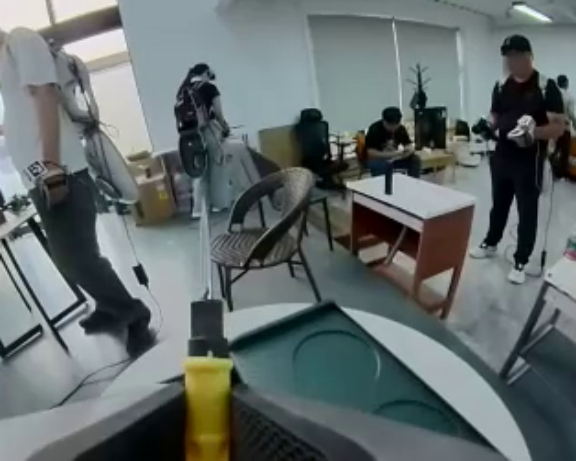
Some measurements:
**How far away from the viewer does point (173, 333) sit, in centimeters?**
~138.8 centimeters.

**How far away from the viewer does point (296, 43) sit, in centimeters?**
~378.1 centimeters.

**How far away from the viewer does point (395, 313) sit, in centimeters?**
~145.6 centimeters.

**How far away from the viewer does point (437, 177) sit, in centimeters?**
~447.9 centimeters.

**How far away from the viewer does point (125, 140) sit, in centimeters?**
~344.4 centimeters.

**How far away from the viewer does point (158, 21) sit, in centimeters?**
~292.1 centimeters.

